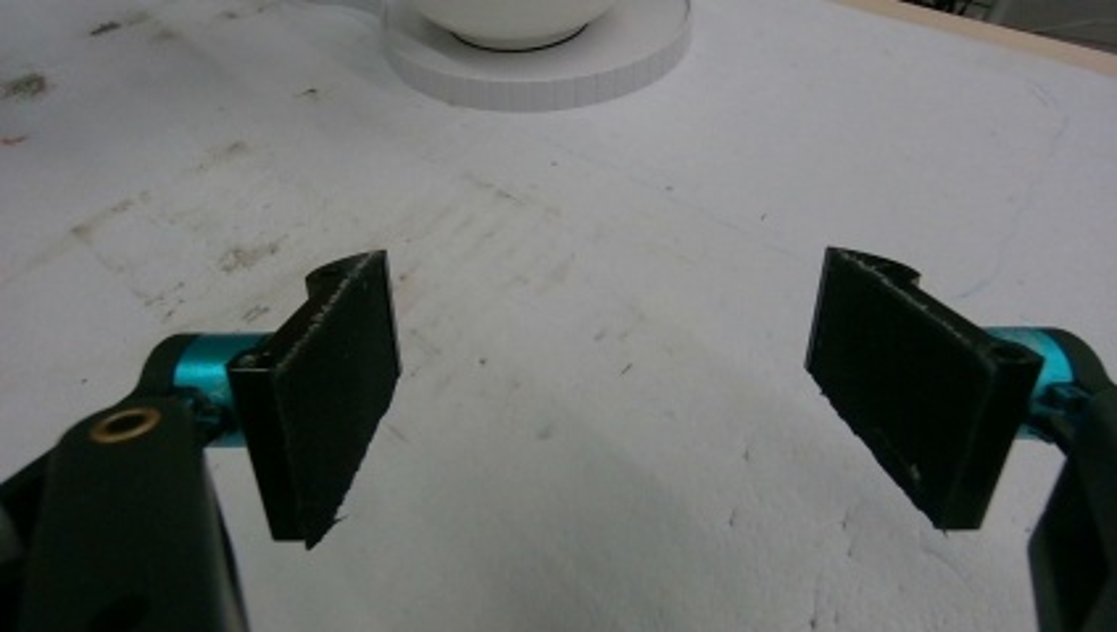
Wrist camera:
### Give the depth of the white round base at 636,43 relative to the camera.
The camera is separated from the white round base at 636,43 by 27.7 centimetres.

